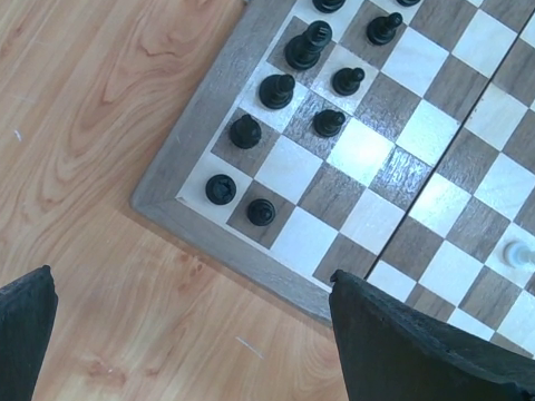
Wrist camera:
the small black pawn at [383, 25] camera distance: 10.5 in.
the white pawn at [521, 257] camera distance: 11.0 in.
the small black pawn at [383, 25] left-right relation to gripper: Right.
end effector lateral offset to the white pawn at [521, 257]: Right by 7.5 in.
